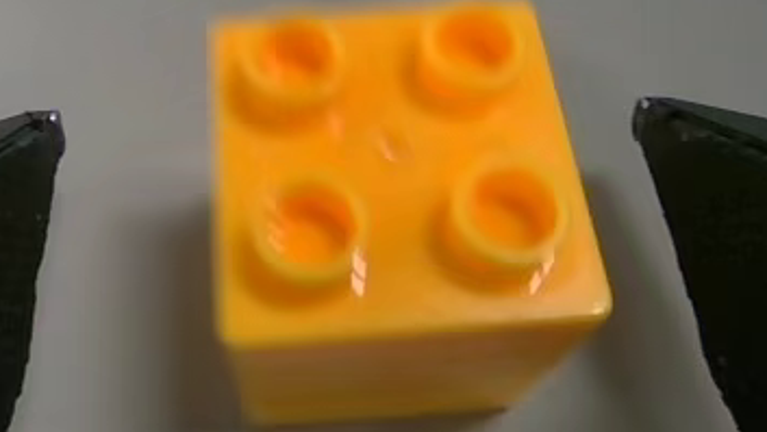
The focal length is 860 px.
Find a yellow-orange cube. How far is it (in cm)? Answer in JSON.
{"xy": [405, 207], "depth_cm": 7.8}
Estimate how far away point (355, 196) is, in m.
0.076
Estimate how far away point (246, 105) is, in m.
0.083
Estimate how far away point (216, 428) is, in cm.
9.2
